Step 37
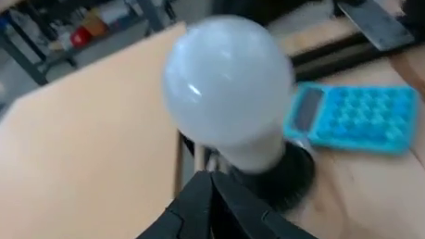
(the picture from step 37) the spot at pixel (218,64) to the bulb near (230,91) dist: 0.5 inches
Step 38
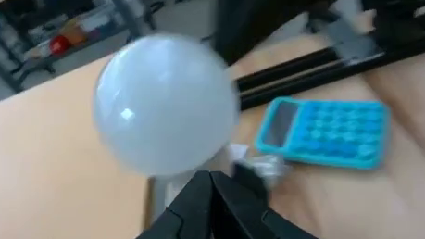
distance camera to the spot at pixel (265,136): 17.0 inches
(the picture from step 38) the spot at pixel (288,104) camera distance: 18.5 inches
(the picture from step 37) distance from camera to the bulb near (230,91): 4.6 inches
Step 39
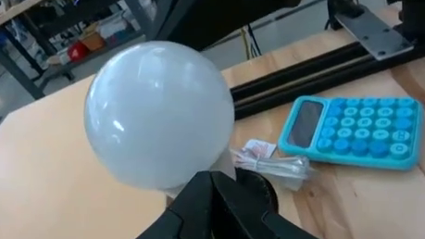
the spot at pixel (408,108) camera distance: 15.0 inches
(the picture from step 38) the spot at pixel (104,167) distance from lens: 21.1 inches
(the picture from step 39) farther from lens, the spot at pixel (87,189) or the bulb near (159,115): the spot at pixel (87,189)
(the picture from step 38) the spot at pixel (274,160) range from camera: 15.2 inches
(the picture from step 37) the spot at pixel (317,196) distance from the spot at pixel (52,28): 121.1 inches
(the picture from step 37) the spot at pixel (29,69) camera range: 92.1 inches
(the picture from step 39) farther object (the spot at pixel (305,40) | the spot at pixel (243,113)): the spot at pixel (305,40)
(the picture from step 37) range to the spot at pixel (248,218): 2.7 inches
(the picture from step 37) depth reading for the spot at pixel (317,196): 14.7 inches
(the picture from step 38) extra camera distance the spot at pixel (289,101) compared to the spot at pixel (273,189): 3.1 inches
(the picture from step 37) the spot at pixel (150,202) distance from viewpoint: 18.2 inches
